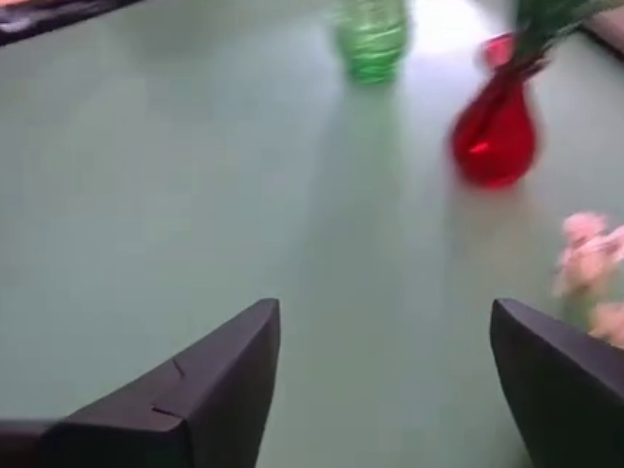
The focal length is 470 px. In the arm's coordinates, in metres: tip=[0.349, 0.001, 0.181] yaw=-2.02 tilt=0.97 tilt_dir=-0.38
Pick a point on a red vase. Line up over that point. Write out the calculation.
Red vase: at (495, 130)
Where the gripper would land: (409, 464)
Offset right in the picture ≈ 0.073 m
Offset up in the picture ≈ 0.202 m
Picture right, in the arm's axes = (cos(yaw), sin(yaw)) = (cos(-2.02), sin(-2.02)) = (-0.434, -0.901)
Picture up, in the arm's axes = (-sin(yaw), cos(yaw)) = (0.901, -0.434)
Move = offset right × picture right + offset up × picture up = 0.073 × (-0.434, -0.901) + 0.202 × (0.901, -0.434) = (0.150, -0.153) m
Goal = tip + move = (0.349, 0.001) + (0.150, -0.153) = (0.499, -0.152) m
Distance to move = √(0.150² + (-0.153)²) = 0.214 m
Lined up already (within 0.02 m)? 0.214 ≥ 0.02, so no
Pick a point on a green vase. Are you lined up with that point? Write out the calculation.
Green vase: at (370, 13)
Where the gripper would land: (409, 464)
Offset right in the picture ≈ -0.010 m
Offset up in the picture ≈ 0.324 m
Picture right, in the arm's axes = (cos(yaw), sin(yaw)) = (cos(-2.02), sin(-2.02)) = (-0.434, -0.901)
Picture up, in the arm's axes = (-sin(yaw), cos(yaw)) = (0.901, -0.434)
Move = offset right × picture right + offset up × picture up = -0.010 × (-0.434, -0.901) + 0.324 × (0.901, -0.434) = (0.296, -0.132) m
Goal = tip + move = (0.349, 0.001) + (0.296, -0.132) = (0.645, -0.131) m
Distance to move = √(0.296² + (-0.132)²) = 0.324 m
Lined up (within 0.02 m)? 0.324 ≥ 0.02, so no
